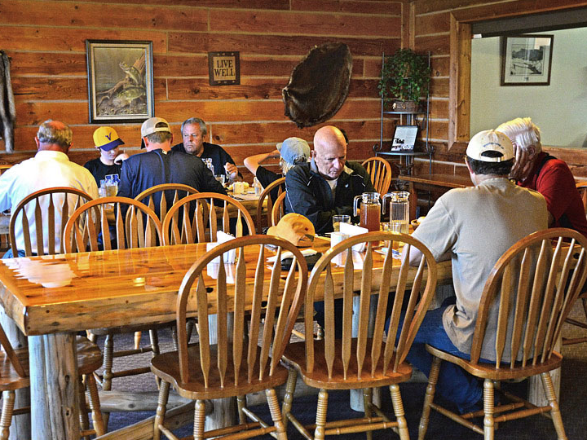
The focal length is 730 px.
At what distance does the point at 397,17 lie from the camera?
705 centimetres

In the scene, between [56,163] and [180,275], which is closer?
[180,275]

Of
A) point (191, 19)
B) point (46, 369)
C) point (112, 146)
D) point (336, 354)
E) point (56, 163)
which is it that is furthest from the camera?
point (191, 19)

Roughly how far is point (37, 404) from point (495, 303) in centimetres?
162

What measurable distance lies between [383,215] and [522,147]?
1.17m

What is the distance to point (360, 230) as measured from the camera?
2.97 meters

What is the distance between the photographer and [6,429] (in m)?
2.57

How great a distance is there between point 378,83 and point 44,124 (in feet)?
12.8

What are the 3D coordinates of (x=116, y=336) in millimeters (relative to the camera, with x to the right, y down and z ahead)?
(-1067, 702, 4418)

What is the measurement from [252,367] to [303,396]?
105cm

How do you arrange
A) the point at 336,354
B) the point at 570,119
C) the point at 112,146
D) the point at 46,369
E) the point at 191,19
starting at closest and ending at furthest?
the point at 46,369 → the point at 336,354 → the point at 112,146 → the point at 191,19 → the point at 570,119

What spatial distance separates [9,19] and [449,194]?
4.28m

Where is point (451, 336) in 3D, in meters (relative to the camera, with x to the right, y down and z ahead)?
(0.60, 0.44, 2.80)

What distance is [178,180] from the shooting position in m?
4.23

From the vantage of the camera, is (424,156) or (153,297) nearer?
(153,297)

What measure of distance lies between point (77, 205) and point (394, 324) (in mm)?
2093

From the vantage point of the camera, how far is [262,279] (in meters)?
2.38

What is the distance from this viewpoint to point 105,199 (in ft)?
11.1

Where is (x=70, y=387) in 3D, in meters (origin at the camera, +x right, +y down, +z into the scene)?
(-0.72, 0.54, 2.37)

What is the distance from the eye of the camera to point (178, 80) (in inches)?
248

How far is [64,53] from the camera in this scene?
19.2 feet

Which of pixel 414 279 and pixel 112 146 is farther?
pixel 112 146

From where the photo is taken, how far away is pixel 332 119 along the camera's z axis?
698cm
